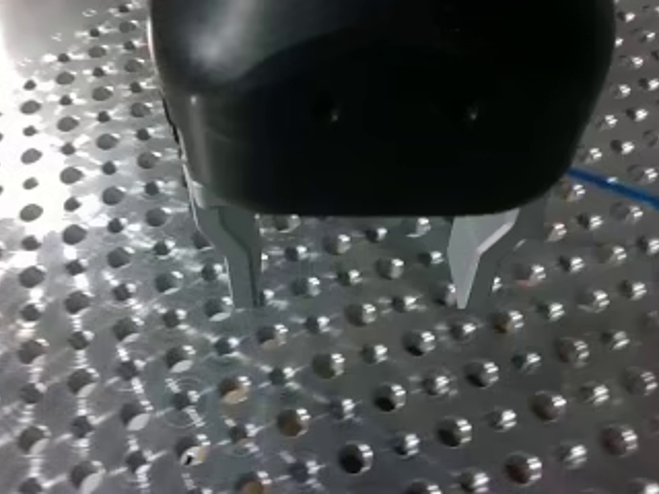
Q1. Given 4in, is pixel (291, 283) nearer the camera than that?
A) Yes
B) No
A1. B

Q2. Which has the lower depth value, pixel (36, 381) or pixel (596, 118)?
A) pixel (596, 118)
B) pixel (36, 381)
A2. B

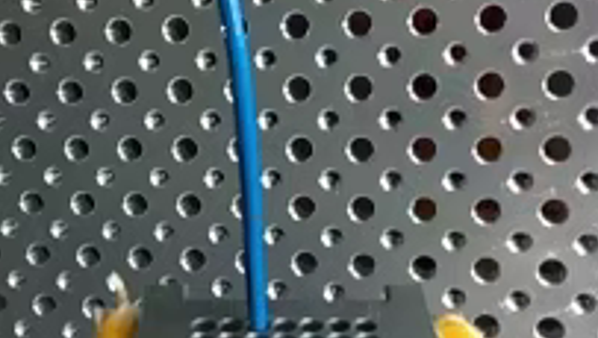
Q3. Given 9.2in, is pixel (237, 295) nearer the camera than that?
A) No
B) Yes
A3. A

Q4. Which has the lower depth value, pixel (19, 7) or pixel (125, 324)?
A) pixel (125, 324)
B) pixel (19, 7)
A4. A

